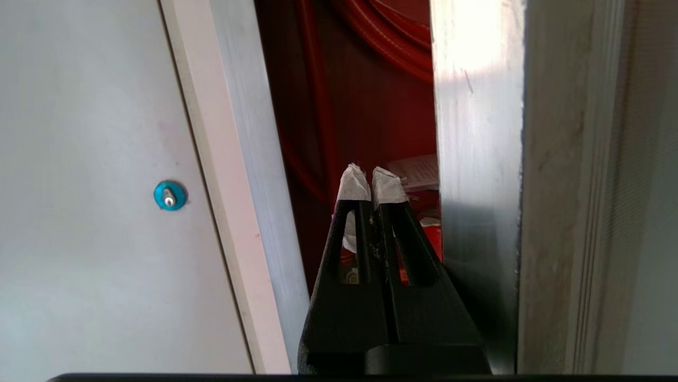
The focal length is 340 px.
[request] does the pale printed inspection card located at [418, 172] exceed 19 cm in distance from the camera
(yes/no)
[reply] yes
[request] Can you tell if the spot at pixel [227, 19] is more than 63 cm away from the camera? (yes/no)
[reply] no
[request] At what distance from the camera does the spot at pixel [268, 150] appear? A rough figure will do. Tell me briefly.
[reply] Looks like 32 cm.
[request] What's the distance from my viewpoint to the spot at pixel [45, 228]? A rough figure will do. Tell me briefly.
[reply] Estimated at 55 cm.
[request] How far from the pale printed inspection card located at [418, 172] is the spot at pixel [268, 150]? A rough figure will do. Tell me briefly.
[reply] Roughly 20 cm.
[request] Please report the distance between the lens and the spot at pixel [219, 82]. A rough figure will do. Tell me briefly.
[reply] That's 48 cm.
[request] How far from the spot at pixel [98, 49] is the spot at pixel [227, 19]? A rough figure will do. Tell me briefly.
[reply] approx 33 cm
